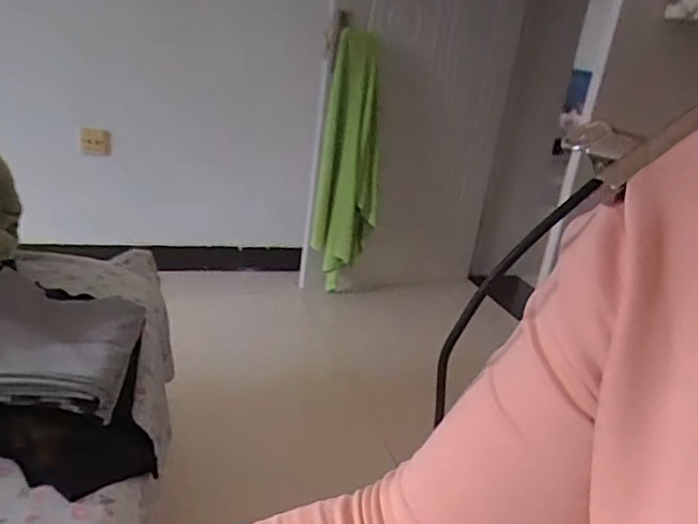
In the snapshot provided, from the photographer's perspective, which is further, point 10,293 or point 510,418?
point 10,293

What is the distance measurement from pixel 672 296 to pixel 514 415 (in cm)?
8.8

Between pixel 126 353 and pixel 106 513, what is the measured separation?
214 mm

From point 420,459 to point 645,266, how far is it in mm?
170

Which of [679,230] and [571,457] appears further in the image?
[571,457]

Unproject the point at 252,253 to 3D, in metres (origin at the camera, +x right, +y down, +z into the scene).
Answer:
(-0.368, -0.031, 2.308)

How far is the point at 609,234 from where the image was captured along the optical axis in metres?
0.251

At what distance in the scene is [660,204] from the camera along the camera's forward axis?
9.21 inches

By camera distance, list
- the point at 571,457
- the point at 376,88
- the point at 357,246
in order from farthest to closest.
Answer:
1. the point at 357,246
2. the point at 376,88
3. the point at 571,457

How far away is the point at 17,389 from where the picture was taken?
0.665 meters

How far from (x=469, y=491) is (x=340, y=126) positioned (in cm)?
155.7

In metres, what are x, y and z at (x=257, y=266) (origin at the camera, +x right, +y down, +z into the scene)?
(-0.362, 0.019, 2.376)

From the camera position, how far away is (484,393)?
0.299 m

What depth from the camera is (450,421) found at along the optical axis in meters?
0.329

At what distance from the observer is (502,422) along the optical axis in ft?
0.921

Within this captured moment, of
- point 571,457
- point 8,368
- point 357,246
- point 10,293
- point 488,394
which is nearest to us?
point 571,457

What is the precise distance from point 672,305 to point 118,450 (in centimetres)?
65.7

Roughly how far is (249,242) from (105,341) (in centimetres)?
167.0

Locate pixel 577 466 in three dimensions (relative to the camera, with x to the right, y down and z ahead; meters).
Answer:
(0.102, 0.091, 0.269)

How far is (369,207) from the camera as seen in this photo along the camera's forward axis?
210.5cm

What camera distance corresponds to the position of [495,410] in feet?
0.941

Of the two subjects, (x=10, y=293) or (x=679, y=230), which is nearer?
(x=679, y=230)

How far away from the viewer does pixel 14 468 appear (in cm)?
65.6
